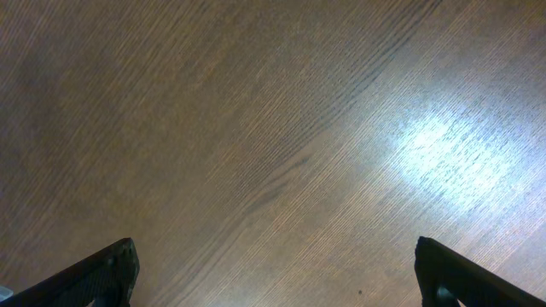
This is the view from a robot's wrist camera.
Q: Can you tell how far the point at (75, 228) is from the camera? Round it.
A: I'd estimate 30 cm.
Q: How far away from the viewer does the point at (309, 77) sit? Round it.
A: 28 cm, roughly.
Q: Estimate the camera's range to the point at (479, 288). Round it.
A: Roughly 6 cm.
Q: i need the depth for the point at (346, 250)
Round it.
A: I'd say 32 cm.
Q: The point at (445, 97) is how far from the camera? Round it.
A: About 29 cm from the camera.
